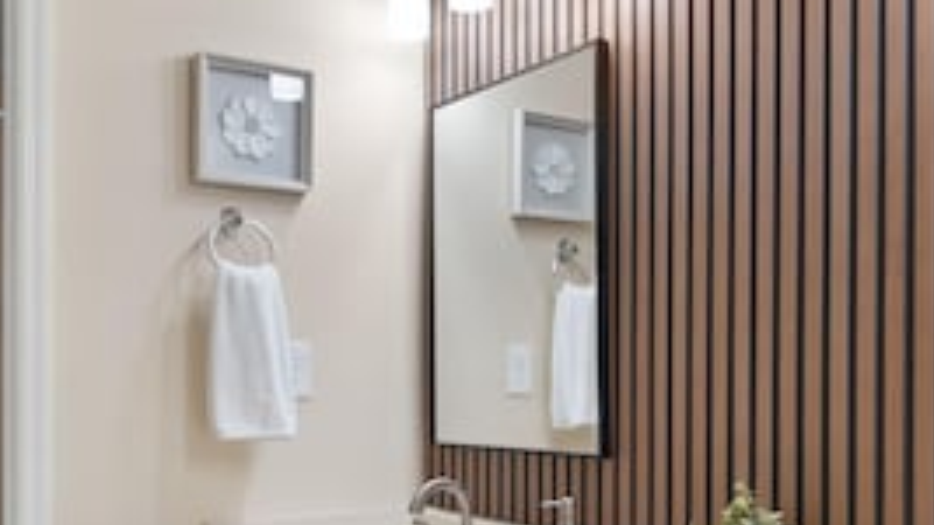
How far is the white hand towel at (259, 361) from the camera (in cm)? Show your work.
Edges: (253, 264), (252, 440)
Physical size ~ 37.4 cm
Apparent size = sqrt((253 - 252)**2 + (440 - 264)**2) = 176 px
Focal length ~ 990 px
Depth = focal length * physical size / apparent size = 990 * 37.4 / 176 = 210.4 cm
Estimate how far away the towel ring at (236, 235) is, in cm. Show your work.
Edges: (204, 246), (277, 246)
Physical size ~ 15.9 cm
Apparent size = 277 - 204 = 73 px
Depth = focal length * physical size / apparent size = 990 * 15.9 / 73 = 215.6 cm
